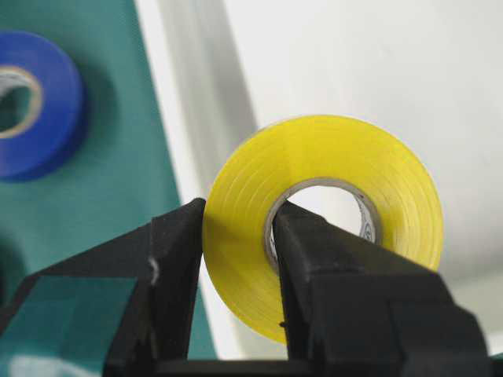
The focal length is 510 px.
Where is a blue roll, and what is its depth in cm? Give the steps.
Position in the image: (42, 141)
Edge pixels: (42, 38), (42, 174)
Apparent size = 174 - 38 = 136 px
Physical size: about 6.8 cm
Depth = focal length * physical size / apparent size = 510 * 6.8 / 136 = 25.5 cm
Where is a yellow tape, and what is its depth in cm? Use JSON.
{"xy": [301, 149], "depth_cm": 13.4}
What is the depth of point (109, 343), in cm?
7.8
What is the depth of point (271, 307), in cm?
14.3
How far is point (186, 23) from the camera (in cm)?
25.6
